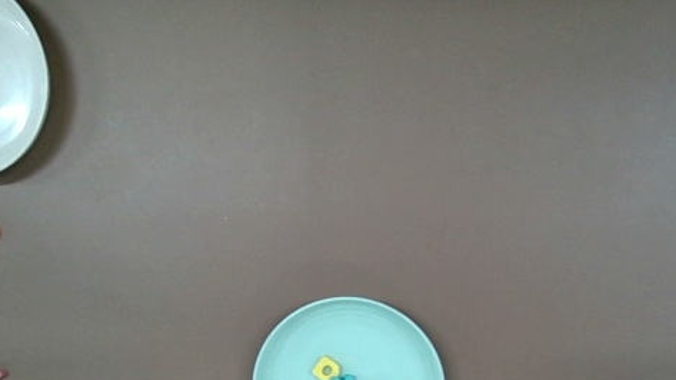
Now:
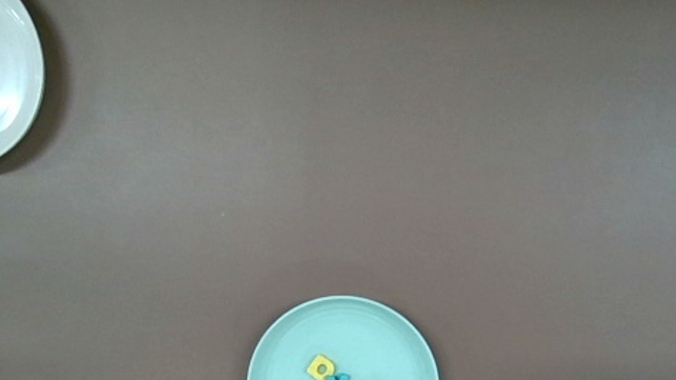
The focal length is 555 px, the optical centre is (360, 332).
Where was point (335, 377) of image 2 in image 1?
[340, 379]
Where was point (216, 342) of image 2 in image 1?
[222, 344]
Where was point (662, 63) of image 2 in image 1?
[670, 52]
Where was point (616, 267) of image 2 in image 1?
[626, 263]
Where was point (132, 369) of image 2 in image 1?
[141, 372]
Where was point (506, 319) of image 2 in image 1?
[513, 318]
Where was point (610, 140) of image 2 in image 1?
[618, 133]
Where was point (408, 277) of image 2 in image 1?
[412, 277]
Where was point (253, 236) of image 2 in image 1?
[257, 239]
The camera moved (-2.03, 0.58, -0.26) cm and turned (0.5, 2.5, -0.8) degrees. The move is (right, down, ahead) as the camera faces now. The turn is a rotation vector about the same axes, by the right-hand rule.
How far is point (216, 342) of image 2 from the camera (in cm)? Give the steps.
In image 1: (222, 344)
Lens distortion: small
Without the rotation = (222, 344) rotated by (-0.5, -2.5, 0.8) degrees = (196, 347)
Disparity in x = 196 - 216 = -20 px
Pixels from centre = 196 - 360 = -164 px
Depth = (focal length · move right - pixels from centre · move ahead) / disparity = (555 · (-2.03) - (-164) · (-0.26)) / (-20) = (-1126.65 - 42.64) / (-20) = -1169.29 / (-20) = 58.5 cm
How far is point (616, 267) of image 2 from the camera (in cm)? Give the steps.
In image 1: (626, 263)
Lens distortion: small
Without the rotation = (626, 263) rotated by (-0.5, -2.5, 0.8) degrees = (597, 273)
Disparity in x = 597 - 616 = -19 px
Pixels from centre = 597 - 360 = 237 px
Depth = (focal length · move right - pixels from centre · move ahead) / disparity = (555 · (-2.03) - 237 · (-0.26)) / (-19) = (-1126.65 - (-61.62)) / (-19) = -1065.03 / (-19) = 56.1 cm
